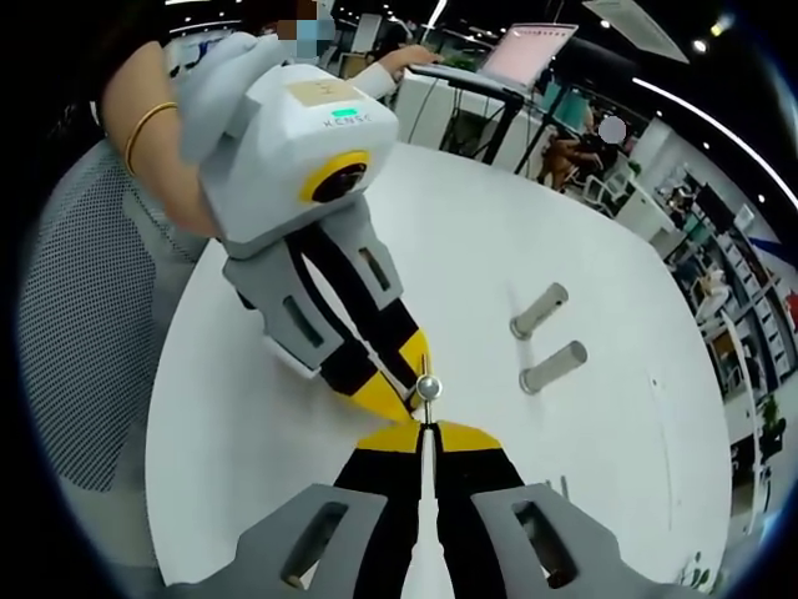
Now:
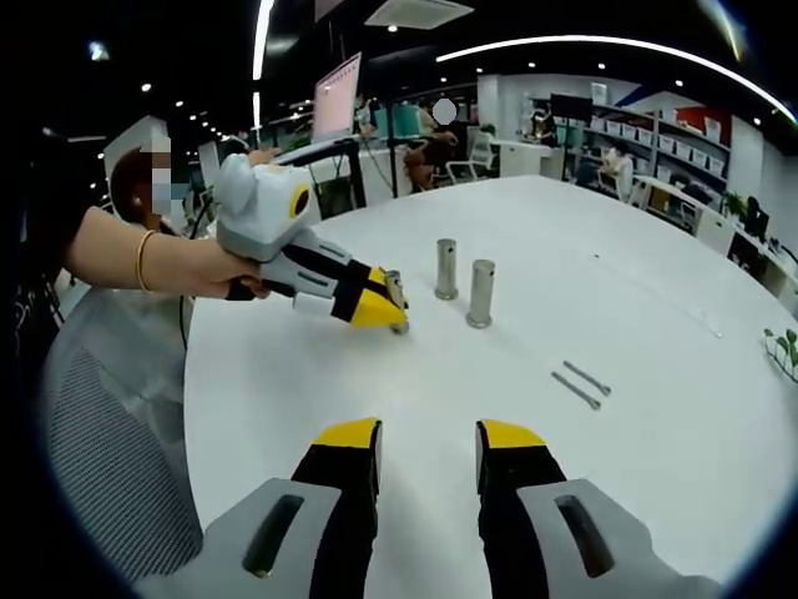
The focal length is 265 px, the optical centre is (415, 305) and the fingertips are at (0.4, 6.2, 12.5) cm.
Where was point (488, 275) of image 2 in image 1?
[573, 360]
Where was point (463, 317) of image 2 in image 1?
[519, 368]
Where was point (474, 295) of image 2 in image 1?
[546, 364]
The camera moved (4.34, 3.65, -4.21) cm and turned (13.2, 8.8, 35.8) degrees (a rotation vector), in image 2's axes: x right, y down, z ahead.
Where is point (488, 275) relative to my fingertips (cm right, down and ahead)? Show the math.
In image 1: (573, 360)
Lens distortion: too large to triangulate
Depth by eye: about 21.7 cm
Right of the camera: about 6.1 cm
Down from the camera: about -2.6 cm
Offset = (right, down, depth) - fingertips = (6.1, -2.6, 21.7) - (0.4, 6.2, 12.5) = (5.7, -8.8, 9.2) cm
Is that point where the fingertips would close? no
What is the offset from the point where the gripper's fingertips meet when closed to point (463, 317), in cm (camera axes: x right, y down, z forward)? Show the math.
In image 1: (519, 368)
Lens distortion: too large to triangulate
Depth by eye: about 26.5 cm
Right of the camera = (x - centre x) * depth / focal length = (463 - 415) * 26.5 / 265 = 4.8 cm
Down from the camera = (y - centre y) * depth / focal length = (317 - 305) * 26.5 / 265 = 1.2 cm
Offset = (right, down, depth) - fingertips = (4.8, 1.2, 26.5) - (0.4, 6.2, 12.5) = (4.4, -5.0, 14.0) cm
Is that point where the fingertips would close? no
